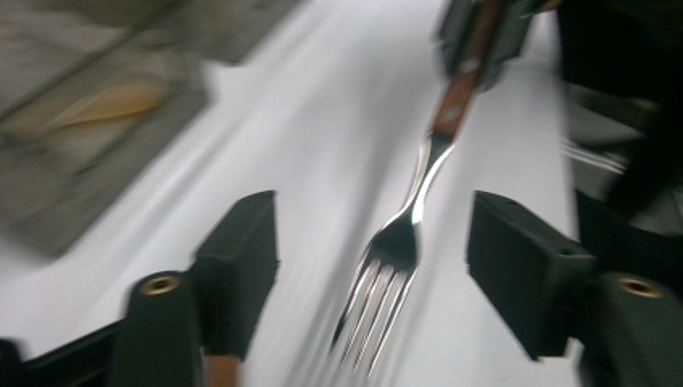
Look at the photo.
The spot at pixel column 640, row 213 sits 0.460 m from the camera.
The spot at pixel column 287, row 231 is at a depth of 0.200 m.
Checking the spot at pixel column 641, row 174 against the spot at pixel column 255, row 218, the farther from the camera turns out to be the spot at pixel column 641, row 174.
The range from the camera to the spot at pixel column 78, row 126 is 0.159 m.
